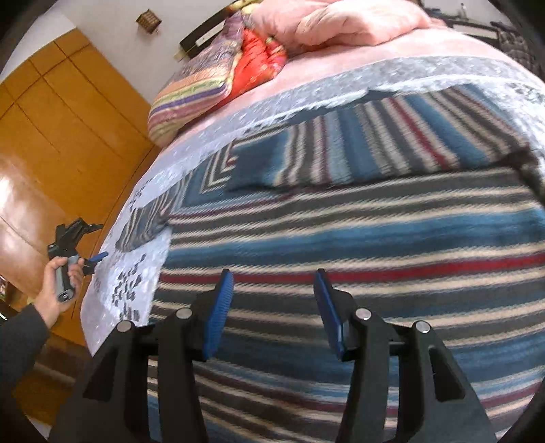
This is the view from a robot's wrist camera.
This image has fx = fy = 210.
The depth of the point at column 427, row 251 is 12.3 centimetres.
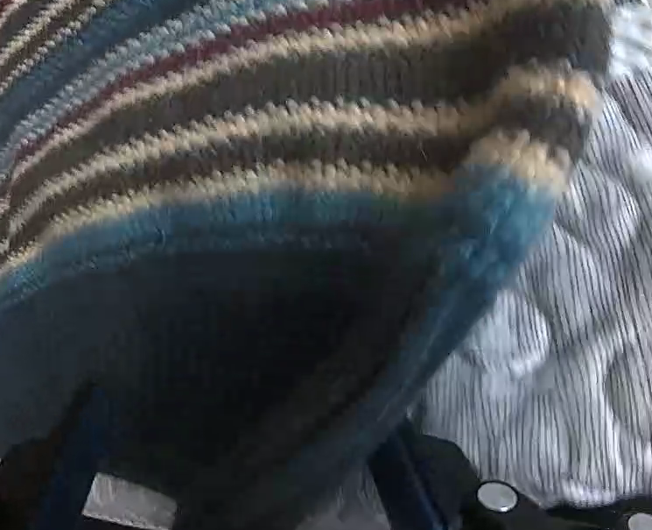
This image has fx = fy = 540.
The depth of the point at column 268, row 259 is 15.1 centimetres.
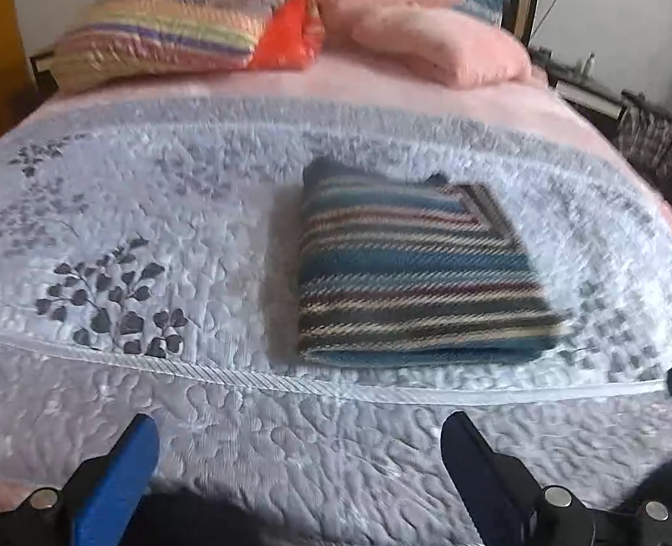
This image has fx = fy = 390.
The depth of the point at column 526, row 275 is 35.8 centimetres.
